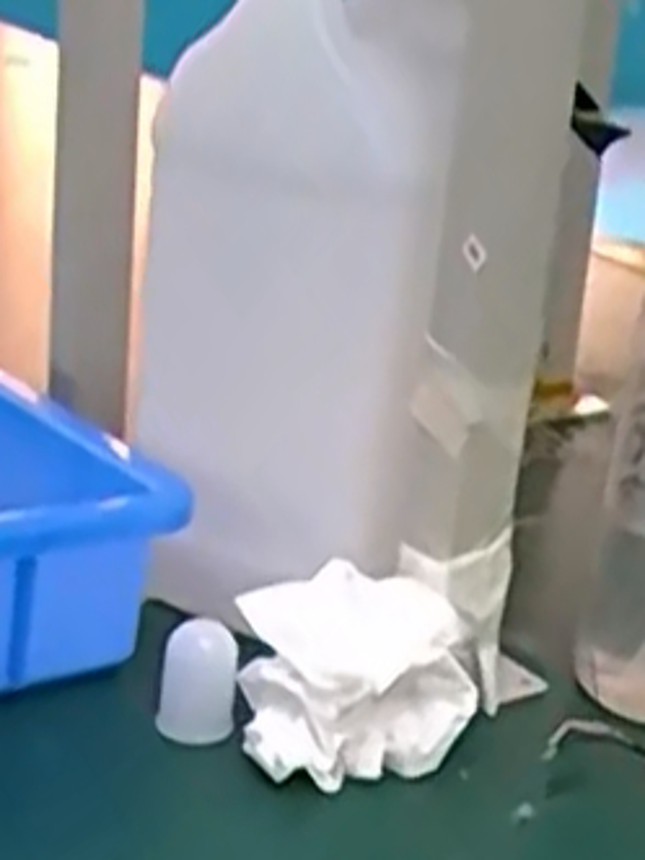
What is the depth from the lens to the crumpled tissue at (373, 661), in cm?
61.4
